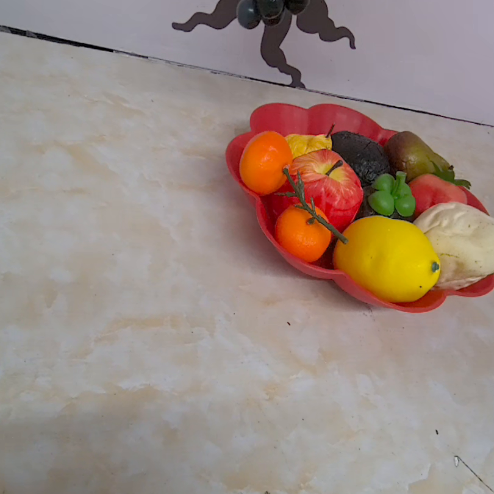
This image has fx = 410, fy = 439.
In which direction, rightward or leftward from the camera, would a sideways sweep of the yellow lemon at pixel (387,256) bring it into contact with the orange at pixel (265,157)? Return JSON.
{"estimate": "leftward"}
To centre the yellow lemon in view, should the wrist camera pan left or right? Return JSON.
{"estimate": "right"}
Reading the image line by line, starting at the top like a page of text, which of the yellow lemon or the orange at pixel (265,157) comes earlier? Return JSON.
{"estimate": "the orange"}
